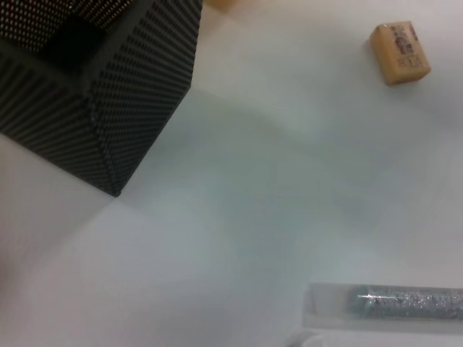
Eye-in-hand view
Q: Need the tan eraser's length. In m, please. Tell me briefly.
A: 0.035 metres end to end.
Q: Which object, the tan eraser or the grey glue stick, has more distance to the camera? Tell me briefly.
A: That's the tan eraser.
